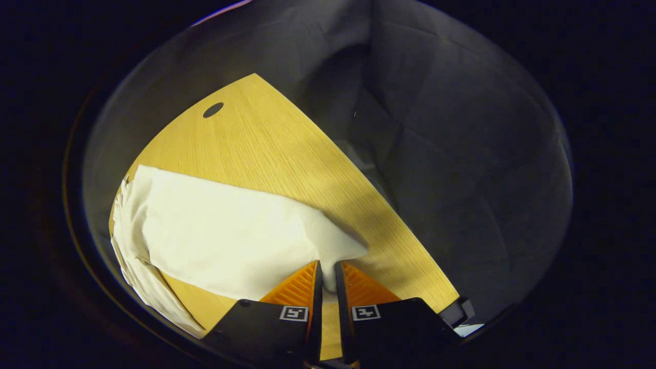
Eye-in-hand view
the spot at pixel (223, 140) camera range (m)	0.211
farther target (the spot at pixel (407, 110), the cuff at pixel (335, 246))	spot at pixel (407, 110)
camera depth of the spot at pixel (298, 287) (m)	0.089
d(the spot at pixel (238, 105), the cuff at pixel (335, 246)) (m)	0.330
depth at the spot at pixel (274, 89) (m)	0.259
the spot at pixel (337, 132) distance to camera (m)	0.682
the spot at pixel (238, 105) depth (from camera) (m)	0.251
